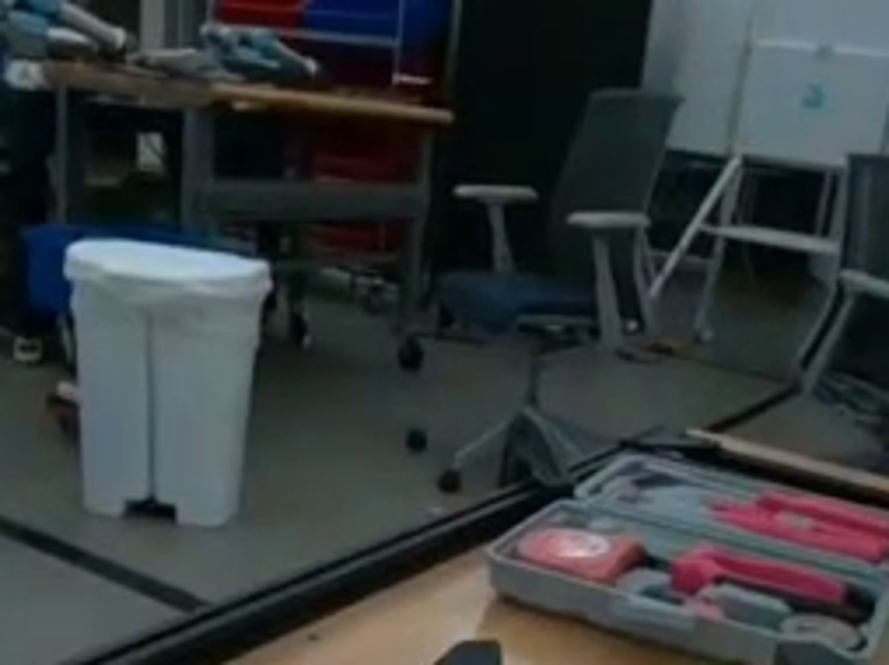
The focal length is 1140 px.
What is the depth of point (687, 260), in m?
5.700
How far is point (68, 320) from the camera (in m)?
3.286
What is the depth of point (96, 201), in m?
3.815
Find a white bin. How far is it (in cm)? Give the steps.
Pixel: (169, 299)
Opposite edges: (140, 500), (171, 246)
Size in pixels = √((171 − 140)² + (500 − 246)²) = 256 px
Physical size ≈ 60.8 cm
Distance from the camera = focal length × physical size ÷ size in pixels = 1140 × 60.8 ÷ 256 = 270.8 cm
